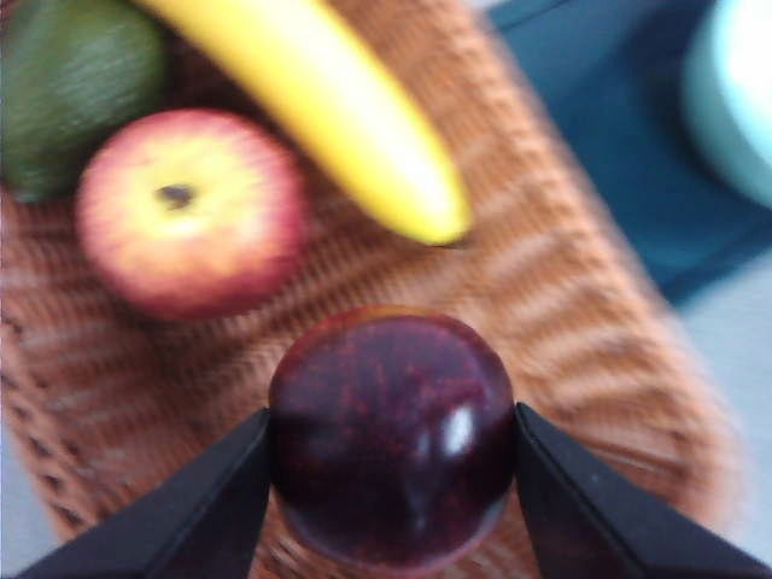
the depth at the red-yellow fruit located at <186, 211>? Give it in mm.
About 160mm.
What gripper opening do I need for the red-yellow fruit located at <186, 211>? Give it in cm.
Around 6.9cm, I'd say.
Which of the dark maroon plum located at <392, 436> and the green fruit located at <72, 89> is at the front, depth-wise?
The dark maroon plum is nearer.
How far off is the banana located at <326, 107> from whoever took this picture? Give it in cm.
That's 19.1cm.
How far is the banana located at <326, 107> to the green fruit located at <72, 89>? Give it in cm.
I'd say 8.2cm.
